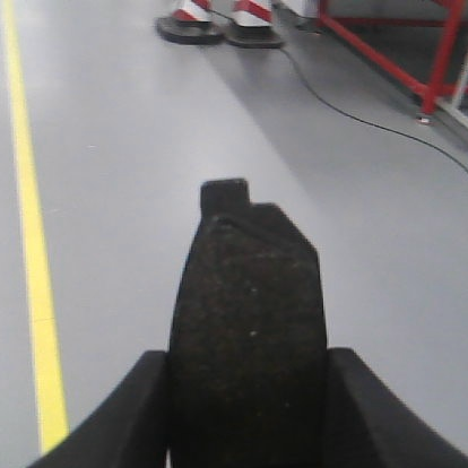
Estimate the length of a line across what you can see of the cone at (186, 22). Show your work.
Physical span: about 33.4 cm
Endpoints: (156, 22), (210, 22)
Span in the image = 210 - 156 = 54 px
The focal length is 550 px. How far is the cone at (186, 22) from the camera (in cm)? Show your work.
Distance from the camera = focal length * physical span / span in the image = 550 * 33.4 / 54 = 340.2 cm
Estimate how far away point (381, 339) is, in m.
1.579
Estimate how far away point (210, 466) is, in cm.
12.9
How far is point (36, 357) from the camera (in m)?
1.365
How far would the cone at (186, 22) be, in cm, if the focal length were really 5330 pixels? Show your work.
Distance from the camera = focal length * physical span / span in the image = 5330 * 33.4 / 54 = 3296.7 cm
